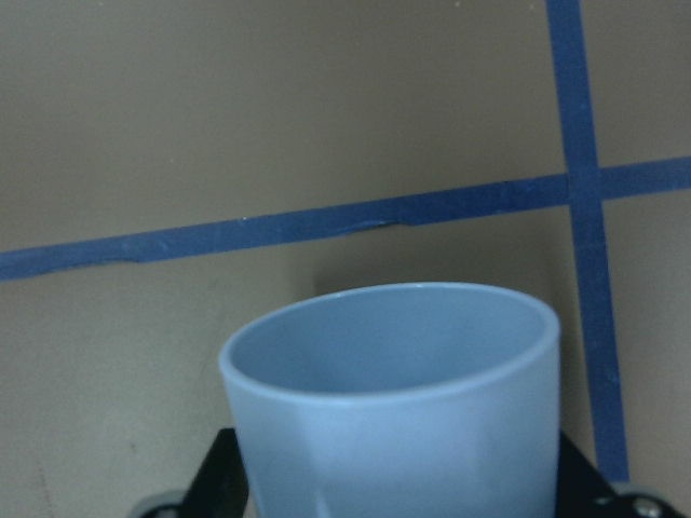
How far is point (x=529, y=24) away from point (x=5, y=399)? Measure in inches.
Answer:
distance from point (x=529, y=24) to point (x=5, y=399) is roughly 8.4 inches
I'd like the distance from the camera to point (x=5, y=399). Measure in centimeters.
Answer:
Point (x=5, y=399) lies at roughly 17.4 centimeters from the camera.
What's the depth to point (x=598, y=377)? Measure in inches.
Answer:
Point (x=598, y=377) has a depth from the camera of 6.4 inches.
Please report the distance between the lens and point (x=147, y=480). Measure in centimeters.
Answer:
From the viewpoint of this photo, point (x=147, y=480) is 17.3 centimeters away.
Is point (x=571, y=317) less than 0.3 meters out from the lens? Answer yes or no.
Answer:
yes
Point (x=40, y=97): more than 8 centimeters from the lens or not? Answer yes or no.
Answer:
yes
